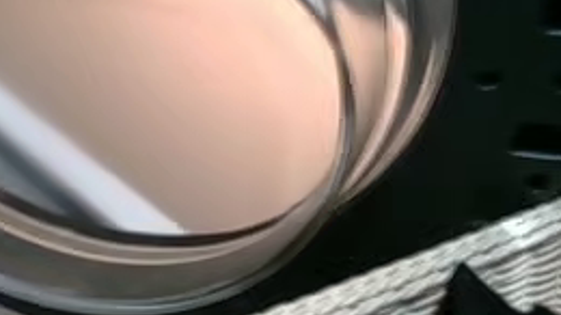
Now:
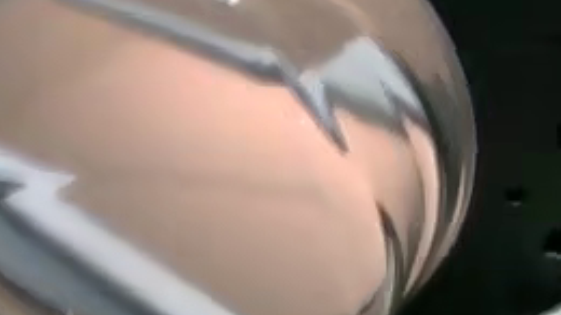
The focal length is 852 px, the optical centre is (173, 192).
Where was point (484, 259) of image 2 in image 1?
[445, 152]
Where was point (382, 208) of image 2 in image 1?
[342, 66]
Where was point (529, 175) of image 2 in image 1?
[507, 57]
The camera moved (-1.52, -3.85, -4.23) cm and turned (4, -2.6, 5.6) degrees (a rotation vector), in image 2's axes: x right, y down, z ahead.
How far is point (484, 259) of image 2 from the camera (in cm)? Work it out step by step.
Match in image 1: (445, 152)
Lens distortion: small
Corrected for the turn = (445, 152) rotated by (-4, 2.6, -5.6) degrees = (485, 183)
Disparity in y = 183 − 259 = -76 px
Pixels from centre = 183 − 192 = -9 px
Depth = (focal length × move down − pixels from centre × move ahead) / disparity = (852 × (-3.85) − (-9) × (-4.23)) / (-76) = (-3280.2 − 38.07) / (-76) = -3318.27 / (-76) = 43.7 cm
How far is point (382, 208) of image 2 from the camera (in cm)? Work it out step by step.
Match in image 1: (342, 66)
Lens distortion: small
Corrected for the turn = (342, 66) rotated by (-4, 2.6, -5.6) degrees = (371, 108)
Disparity in y = 108 − 208 = -100 px
Pixels from centre = 108 − 192 = -84 px
Depth = (focal length × move down − pixels from centre × move ahead) / disparity = (852 × (-3.85) − (-84) × (-4.23)) / (-100) = (-3280.2 − 355.32) / (-100) = -3635.52 / (-100) = 36.4 cm
